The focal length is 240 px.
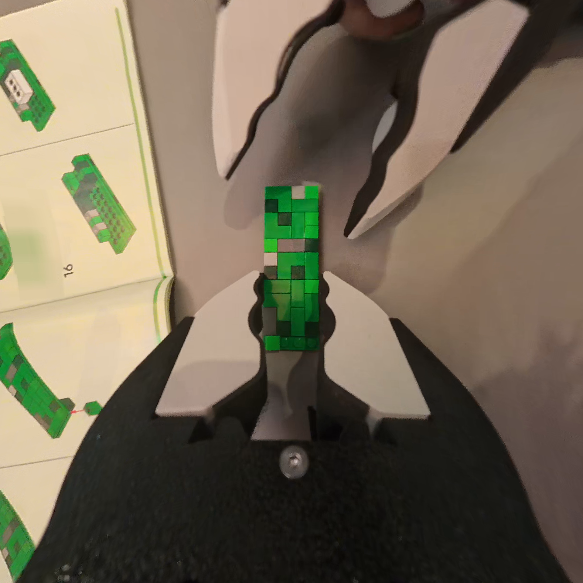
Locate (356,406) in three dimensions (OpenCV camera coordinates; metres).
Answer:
(0.018, 0.031, 0.066)

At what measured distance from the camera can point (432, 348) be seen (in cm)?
14.2

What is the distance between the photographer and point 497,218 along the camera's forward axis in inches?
5.75

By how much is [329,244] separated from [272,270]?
0.04m

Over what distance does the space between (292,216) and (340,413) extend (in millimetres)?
109

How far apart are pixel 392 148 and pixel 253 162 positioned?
8.7 centimetres

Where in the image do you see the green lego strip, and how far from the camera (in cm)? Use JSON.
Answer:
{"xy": [291, 268], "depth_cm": 14.1}

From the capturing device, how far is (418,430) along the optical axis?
59 mm

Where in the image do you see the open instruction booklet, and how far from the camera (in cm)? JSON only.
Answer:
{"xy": [79, 220], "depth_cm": 15.4}

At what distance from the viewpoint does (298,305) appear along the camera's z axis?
139mm

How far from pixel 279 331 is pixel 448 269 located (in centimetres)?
10.6

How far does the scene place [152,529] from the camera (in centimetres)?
4.1

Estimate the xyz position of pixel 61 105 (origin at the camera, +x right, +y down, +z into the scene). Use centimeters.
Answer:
(-15.1, -12.2, 16.0)

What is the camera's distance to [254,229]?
152 mm

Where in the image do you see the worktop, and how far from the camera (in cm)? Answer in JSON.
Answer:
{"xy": [473, 284], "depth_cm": 14.4}

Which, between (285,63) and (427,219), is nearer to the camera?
(285,63)

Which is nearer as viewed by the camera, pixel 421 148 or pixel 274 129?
pixel 421 148

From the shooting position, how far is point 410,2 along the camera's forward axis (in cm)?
11.5

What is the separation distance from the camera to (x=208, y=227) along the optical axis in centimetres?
15.3
